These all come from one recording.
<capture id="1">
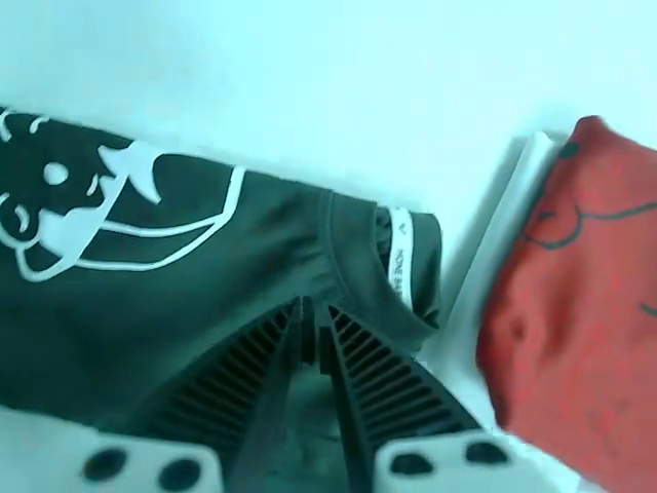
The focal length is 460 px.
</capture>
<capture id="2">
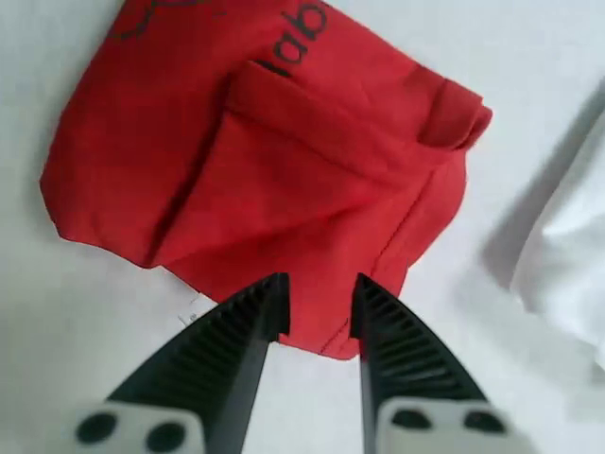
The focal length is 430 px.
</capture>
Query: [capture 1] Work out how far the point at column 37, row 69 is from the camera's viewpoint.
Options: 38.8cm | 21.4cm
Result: 21.4cm
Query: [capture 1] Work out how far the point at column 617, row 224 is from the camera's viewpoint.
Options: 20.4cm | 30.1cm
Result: 20.4cm
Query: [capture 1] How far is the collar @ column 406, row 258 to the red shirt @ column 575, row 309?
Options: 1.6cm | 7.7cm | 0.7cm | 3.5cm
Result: 7.7cm
